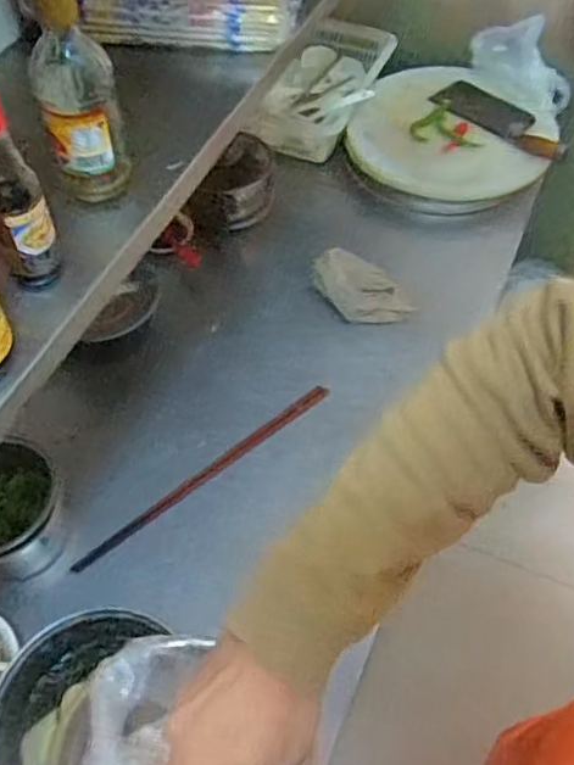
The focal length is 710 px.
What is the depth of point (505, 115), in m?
1.314
